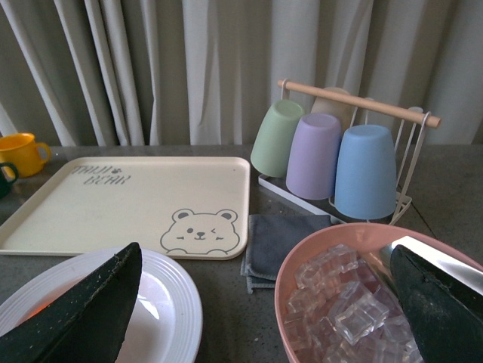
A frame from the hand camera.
Look at the plate at (163, 333): is the cup rack at (415, 119) to its left or its right in the photo? right
In the picture, does the path from the cup rack at (415, 119) to the plate at (163, 333) go down or up? down
Is a 2 inches forward movement of the gripper going to overshoot the plate at (163, 333) with the fingertips? no
